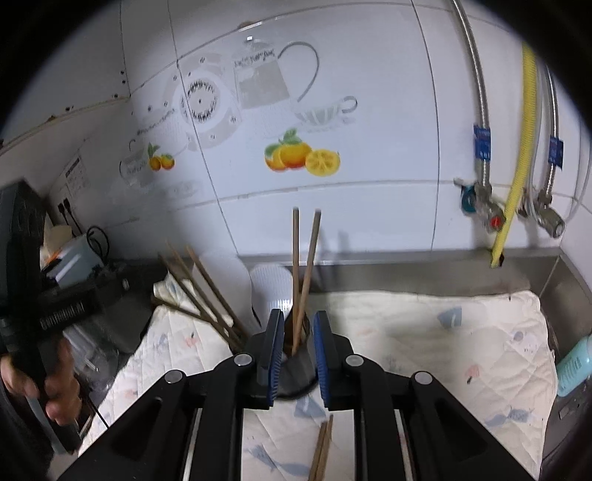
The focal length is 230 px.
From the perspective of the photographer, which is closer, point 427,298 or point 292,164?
point 292,164

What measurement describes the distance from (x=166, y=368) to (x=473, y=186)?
1.945 feet

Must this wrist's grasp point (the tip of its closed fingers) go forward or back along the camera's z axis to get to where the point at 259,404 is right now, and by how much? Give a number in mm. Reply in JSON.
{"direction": "back", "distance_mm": 65}

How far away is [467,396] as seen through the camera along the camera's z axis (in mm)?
203

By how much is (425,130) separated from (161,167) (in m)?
0.413

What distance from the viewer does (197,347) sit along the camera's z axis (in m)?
0.381

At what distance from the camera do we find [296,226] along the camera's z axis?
284 millimetres

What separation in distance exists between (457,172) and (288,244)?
0.925ft

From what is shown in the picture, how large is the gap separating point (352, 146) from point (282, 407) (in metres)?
0.365

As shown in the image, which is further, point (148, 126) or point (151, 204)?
point (151, 204)

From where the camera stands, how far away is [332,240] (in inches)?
13.65

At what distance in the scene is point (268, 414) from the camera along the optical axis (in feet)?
0.865

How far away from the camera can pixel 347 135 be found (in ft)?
0.811

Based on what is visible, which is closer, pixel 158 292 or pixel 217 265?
pixel 217 265

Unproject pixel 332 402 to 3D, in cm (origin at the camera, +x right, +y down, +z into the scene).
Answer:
(1.2, 5.1, 6.6)

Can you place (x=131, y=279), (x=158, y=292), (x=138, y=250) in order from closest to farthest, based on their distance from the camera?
(x=131, y=279) < (x=158, y=292) < (x=138, y=250)

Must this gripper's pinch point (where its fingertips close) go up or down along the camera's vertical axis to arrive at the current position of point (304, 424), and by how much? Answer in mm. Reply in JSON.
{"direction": "down", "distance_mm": 192}

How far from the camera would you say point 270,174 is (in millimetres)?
303

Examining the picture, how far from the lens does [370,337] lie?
1.104ft

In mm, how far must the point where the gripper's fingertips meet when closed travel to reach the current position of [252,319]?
173

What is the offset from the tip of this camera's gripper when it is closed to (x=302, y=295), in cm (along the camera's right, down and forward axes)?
(0.5, 1.1, 13.4)

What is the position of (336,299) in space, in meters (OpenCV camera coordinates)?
(0.066, 0.072, 0.369)

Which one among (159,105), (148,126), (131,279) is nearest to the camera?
(131,279)

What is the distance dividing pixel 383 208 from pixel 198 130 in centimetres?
29.4

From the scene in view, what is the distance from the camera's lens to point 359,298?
0.355 meters

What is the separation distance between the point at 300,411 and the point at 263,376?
0.259 m

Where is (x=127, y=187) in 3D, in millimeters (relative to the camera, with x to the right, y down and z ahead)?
(-364, -147, 369)
